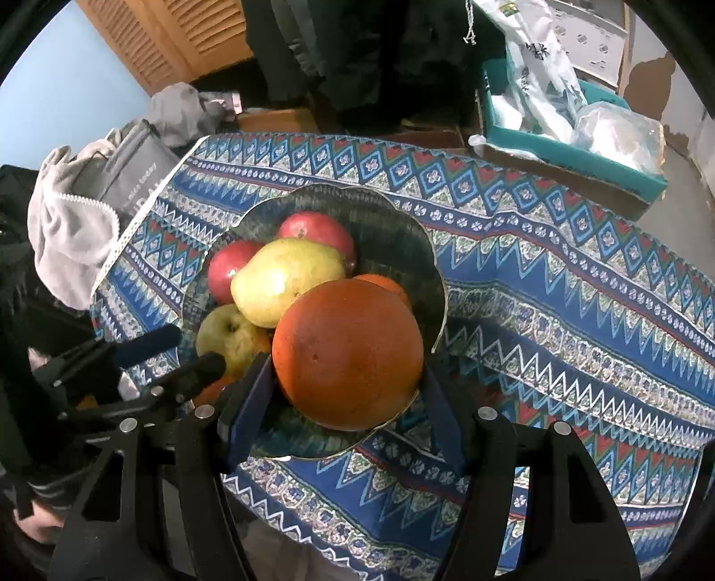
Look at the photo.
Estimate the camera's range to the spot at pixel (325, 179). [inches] About 12.2 in.
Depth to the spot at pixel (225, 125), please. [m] Around 0.737 m.
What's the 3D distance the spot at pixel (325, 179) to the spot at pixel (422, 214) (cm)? Somewhere around 12.6 cm.
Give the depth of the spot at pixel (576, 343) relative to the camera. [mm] I'd say 162 mm.
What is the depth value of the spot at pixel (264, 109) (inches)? Approximately 28.6 in.
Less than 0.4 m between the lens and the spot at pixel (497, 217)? Yes.
